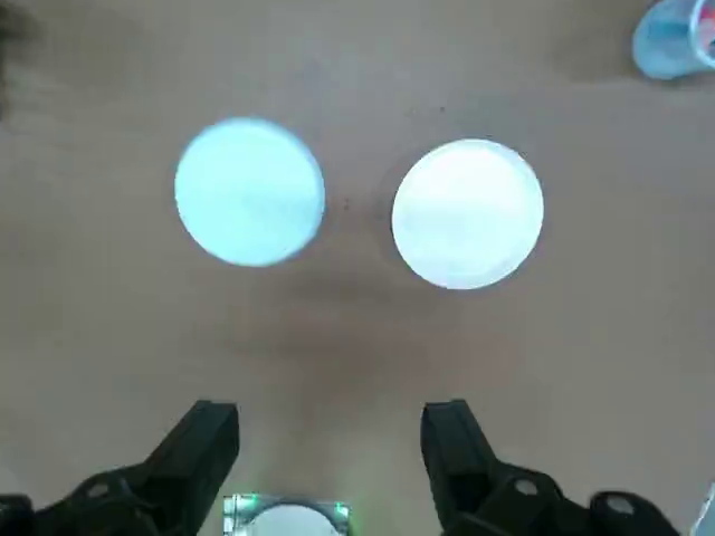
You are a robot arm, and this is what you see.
<question>What's the distance to the white plate near (468, 213) from the camera position?
Options: 27.7 cm | 53.7 cm</question>
<answer>53.7 cm</answer>
<question>At what distance from the camera does the blue plate near (248, 193) appear?
Options: 34.6 cm | 50.8 cm | 23.6 cm</question>
<answer>50.8 cm</answer>
<question>camera distance: pixel (113, 191) less than pixel (649, 488)?
Options: Yes | No</question>
<answer>Yes</answer>
<question>Let me know the depth of pixel (135, 94).
Options: 49.4 cm | 28.0 cm</question>
<answer>49.4 cm</answer>
<question>does pixel (28, 53) sit further than 30 cm away from the lens
Options: No | Yes</question>
<answer>Yes</answer>
<question>Compute the depth of pixel (421, 279) in camera coordinates.
Options: 56.6 cm | 181.8 cm | 325.9 cm | 101.4 cm</question>
<answer>56.6 cm</answer>
<question>What's the depth of pixel (663, 83) in this frame?
Options: 49.5 cm | 235.7 cm | 140.1 cm | 83.3 cm</question>
<answer>49.5 cm</answer>
<question>Along the viewing direction, how far away is pixel (459, 115)?
Options: 50.5 cm | 103.9 cm | 24.5 cm</question>
<answer>50.5 cm</answer>
